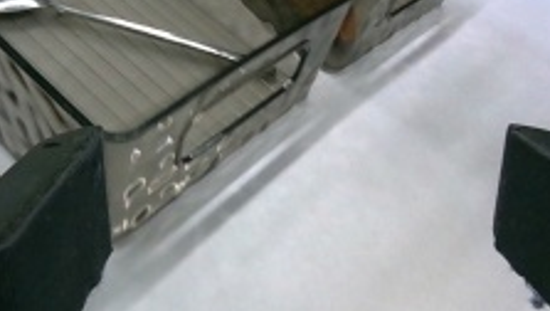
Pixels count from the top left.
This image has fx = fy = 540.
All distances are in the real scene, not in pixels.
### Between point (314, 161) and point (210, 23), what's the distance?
Approximately 11.2cm.

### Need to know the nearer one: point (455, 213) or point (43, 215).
Point (43, 215).

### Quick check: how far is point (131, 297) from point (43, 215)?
Approximately 15.3cm.

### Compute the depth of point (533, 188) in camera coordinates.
Approximately 8.7cm.

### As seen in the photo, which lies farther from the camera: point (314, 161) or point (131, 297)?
Point (314, 161).

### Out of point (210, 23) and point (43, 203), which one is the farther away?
Point (210, 23).

